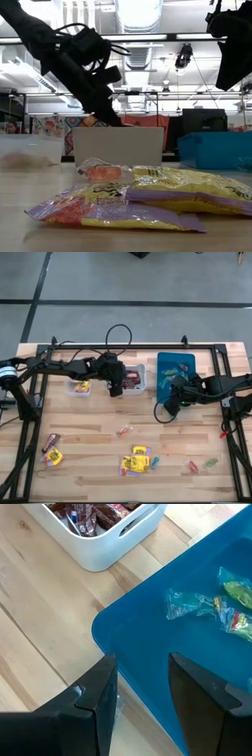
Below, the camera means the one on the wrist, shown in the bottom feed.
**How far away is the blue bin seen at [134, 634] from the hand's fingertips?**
approx. 15.3 centimetres

